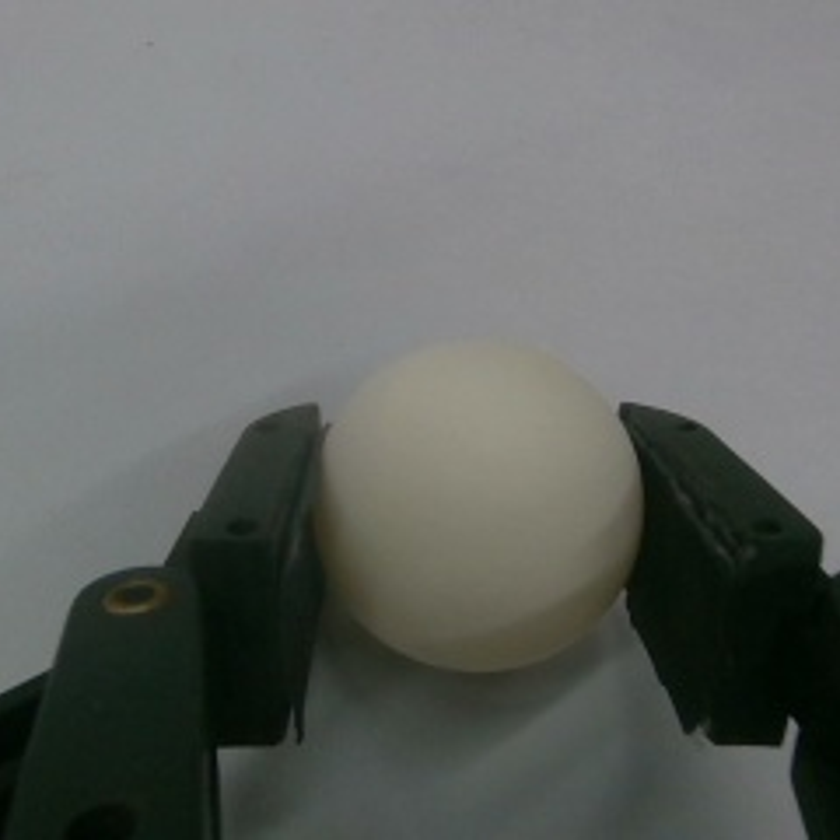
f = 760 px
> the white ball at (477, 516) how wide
Approximately 3.1 cm.
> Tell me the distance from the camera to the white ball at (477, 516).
Approximately 6.6 cm.
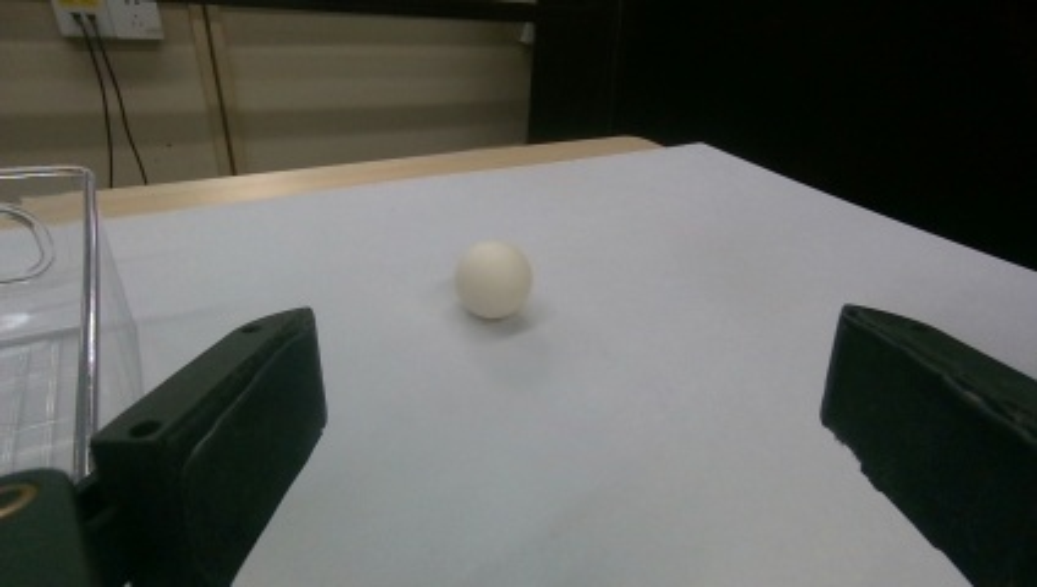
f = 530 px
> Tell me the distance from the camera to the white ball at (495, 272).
Approximately 25.9 cm.
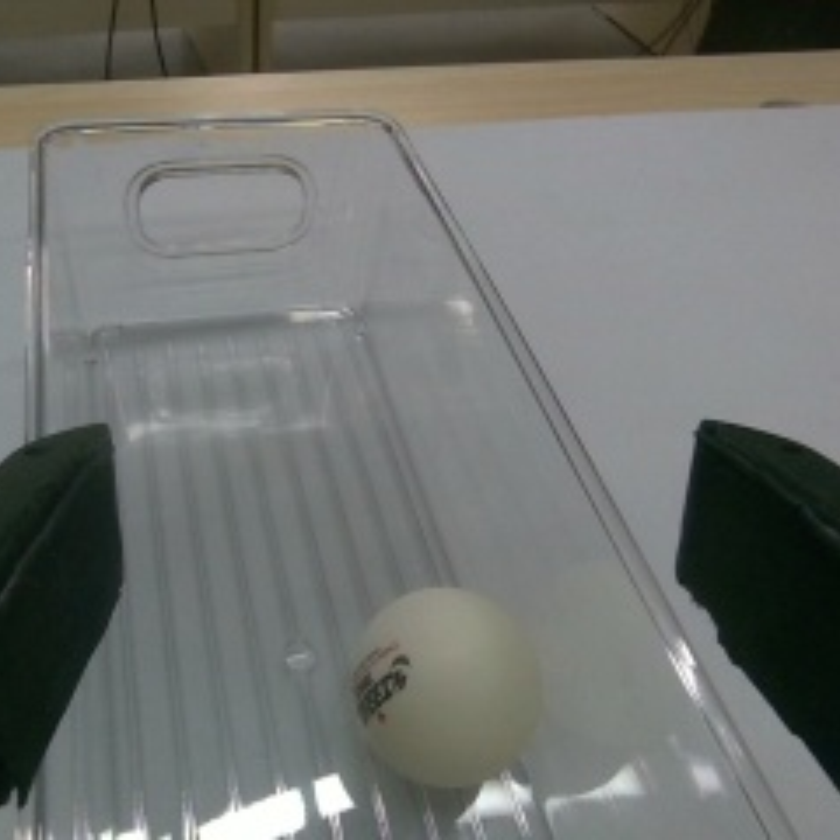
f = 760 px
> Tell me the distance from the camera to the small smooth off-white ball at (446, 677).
Approximately 14.7 cm.
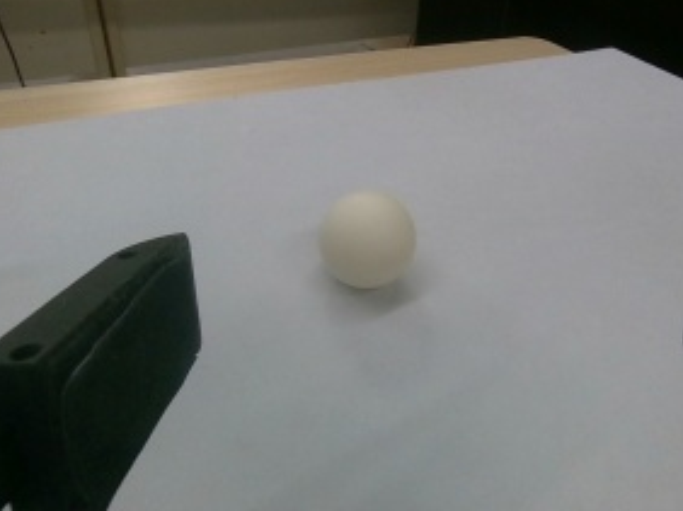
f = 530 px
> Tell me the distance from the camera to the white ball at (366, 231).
Approximately 20.1 cm.
